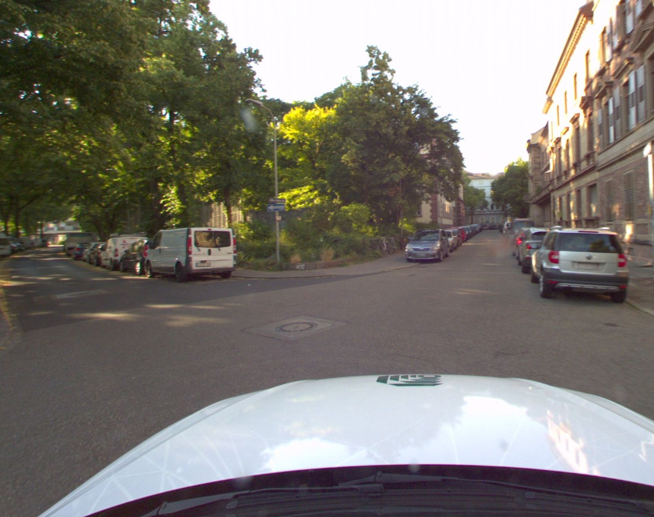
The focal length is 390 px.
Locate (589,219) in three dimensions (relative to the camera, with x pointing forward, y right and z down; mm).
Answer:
(22813, 17109, -2379)

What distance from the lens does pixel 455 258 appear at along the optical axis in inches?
796

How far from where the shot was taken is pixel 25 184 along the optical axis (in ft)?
159

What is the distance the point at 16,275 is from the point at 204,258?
49.3 feet

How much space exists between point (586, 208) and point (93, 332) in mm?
27933

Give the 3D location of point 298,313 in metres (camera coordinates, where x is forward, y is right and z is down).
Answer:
(8.05, -0.46, 1.05)

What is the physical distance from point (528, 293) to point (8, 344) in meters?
10.1

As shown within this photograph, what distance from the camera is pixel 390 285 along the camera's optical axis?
11.5 m

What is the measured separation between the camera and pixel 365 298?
31.1ft

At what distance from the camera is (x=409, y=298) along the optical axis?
9.12 m

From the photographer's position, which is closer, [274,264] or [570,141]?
[274,264]

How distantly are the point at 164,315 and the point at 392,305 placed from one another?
463 cm

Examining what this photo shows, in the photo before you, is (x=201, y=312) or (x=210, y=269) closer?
(x=201, y=312)

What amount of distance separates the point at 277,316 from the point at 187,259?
8237mm

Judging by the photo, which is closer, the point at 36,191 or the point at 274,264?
the point at 274,264

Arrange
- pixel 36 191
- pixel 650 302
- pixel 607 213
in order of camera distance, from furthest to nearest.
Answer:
pixel 36 191 > pixel 607 213 > pixel 650 302

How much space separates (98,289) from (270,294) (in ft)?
22.8

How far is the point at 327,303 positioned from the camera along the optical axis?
359 inches

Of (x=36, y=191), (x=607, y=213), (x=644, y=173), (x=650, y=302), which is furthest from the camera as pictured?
(x=36, y=191)

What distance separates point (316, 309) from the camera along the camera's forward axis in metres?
8.40

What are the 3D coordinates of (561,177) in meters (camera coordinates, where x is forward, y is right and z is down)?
(28.67, 19.11, -6.42)

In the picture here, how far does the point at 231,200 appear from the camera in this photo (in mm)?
24817

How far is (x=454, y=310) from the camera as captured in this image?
7462 mm
